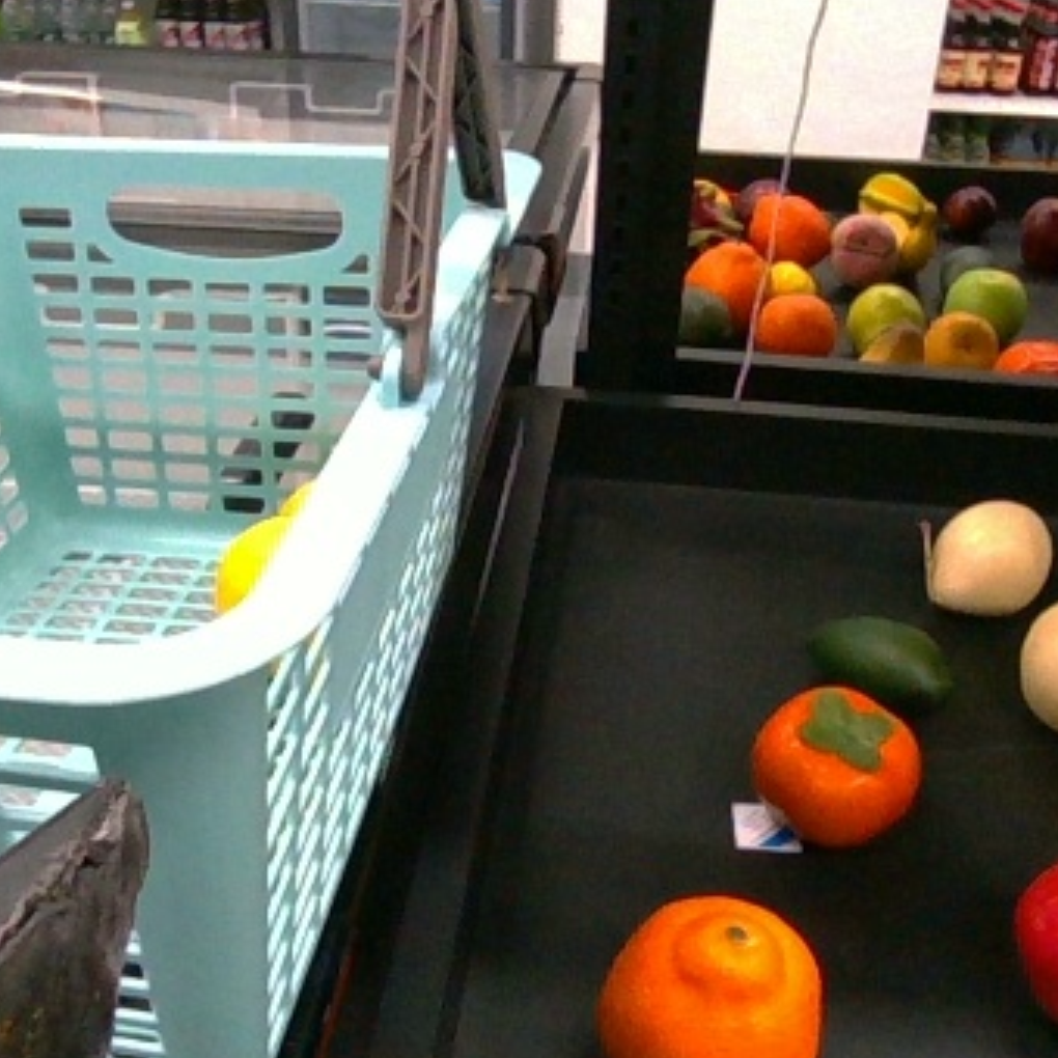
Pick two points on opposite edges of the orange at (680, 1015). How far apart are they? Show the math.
Physical span ≈ 8.9 cm
Edge pixels: (599, 1015), (819, 1015)
Span in the image = 819 - 599 = 220 px
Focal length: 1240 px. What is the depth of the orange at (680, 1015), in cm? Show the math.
Distance = focal length × physical span / span in the image = 1240 × 8.9 / 220 = 50.2 cm
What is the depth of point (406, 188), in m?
0.299
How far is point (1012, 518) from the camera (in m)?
0.835
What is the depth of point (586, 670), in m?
0.791
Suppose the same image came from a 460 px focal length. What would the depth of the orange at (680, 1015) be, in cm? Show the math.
Distance = focal length × physical span / span in the image = 460 × 8.9 / 220 = 18.6 cm
